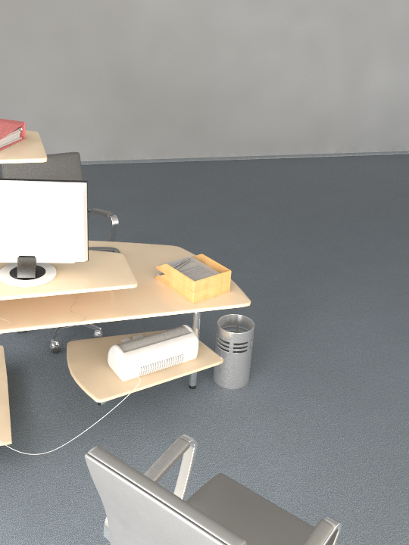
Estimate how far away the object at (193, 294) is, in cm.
331.0
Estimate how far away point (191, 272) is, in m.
3.256
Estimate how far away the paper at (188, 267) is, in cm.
329.4
